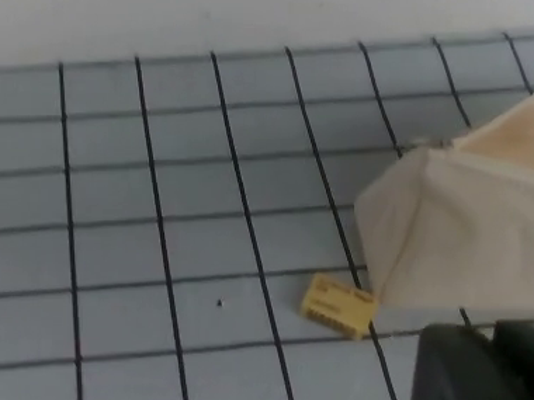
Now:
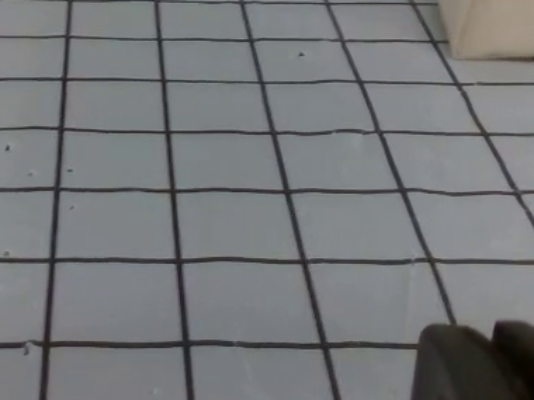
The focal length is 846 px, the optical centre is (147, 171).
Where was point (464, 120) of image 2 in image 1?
[379, 392]
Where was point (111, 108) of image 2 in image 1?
out of view
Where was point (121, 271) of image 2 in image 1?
out of view
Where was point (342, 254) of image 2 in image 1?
out of view
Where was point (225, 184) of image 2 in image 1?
out of view
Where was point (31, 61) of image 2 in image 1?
out of view
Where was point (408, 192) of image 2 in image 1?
out of view
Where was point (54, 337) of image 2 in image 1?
out of view
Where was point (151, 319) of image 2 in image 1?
out of view
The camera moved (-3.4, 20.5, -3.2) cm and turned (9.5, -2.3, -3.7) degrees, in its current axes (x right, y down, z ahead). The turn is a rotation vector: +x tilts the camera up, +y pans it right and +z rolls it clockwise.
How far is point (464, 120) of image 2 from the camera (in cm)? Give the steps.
Match in image 1: (379, 392)
Lens distortion: small
Corrected for the turn = (379, 392) rotated by (-9.5, 2.3, 3.7) degrees = (411, 571)
Disparity in y = 571 - 120 = 451 px
Pixels from centre = 571 - 171 = 400 px
Depth = (focal length * move down - pixels from centre * move ahead) / disparity = (846 * 20.5 - 400 * (-3.2)) / 451 = (17343 - (-1280)) / 451 = 18623 / 451 = 41.3 cm
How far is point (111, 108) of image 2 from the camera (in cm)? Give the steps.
Match in image 1: out of view, so can't triangulate
Estimated depth: about 41.3 cm
